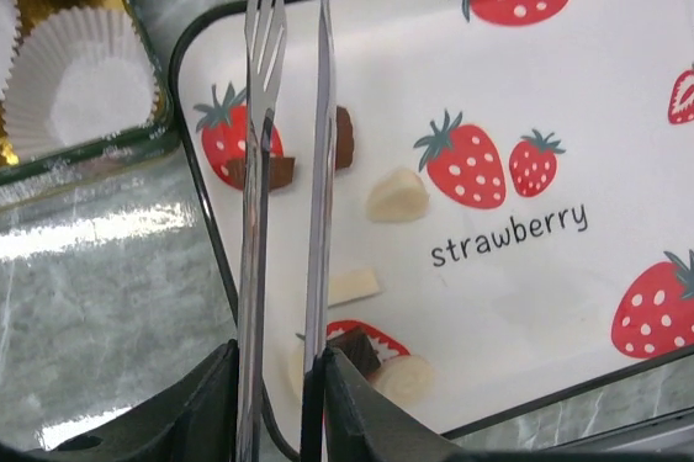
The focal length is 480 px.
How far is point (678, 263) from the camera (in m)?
0.32
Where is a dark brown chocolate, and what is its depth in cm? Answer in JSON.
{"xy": [344, 147], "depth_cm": 27.3}
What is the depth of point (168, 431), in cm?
8.0
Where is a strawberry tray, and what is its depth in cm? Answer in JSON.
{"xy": [514, 270], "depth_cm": 29.8}
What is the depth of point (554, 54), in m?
0.30
